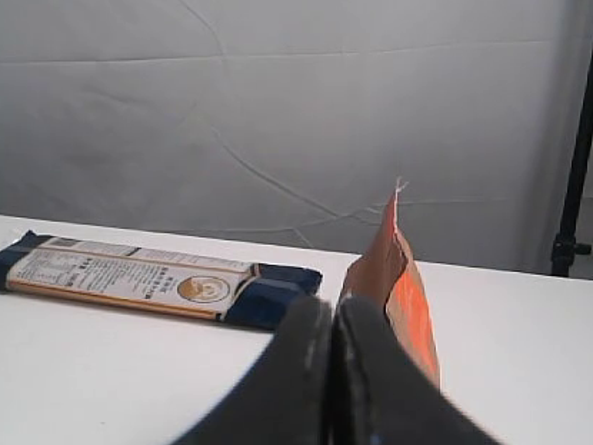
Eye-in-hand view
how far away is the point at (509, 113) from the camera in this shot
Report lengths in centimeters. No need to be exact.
94 cm.

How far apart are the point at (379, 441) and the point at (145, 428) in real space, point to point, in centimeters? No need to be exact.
43 cm.

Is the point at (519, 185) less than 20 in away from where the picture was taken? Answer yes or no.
No.

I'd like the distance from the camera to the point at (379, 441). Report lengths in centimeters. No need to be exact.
7 cm.

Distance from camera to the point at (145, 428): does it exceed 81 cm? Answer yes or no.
No.

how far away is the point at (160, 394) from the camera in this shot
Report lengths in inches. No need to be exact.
20 in.

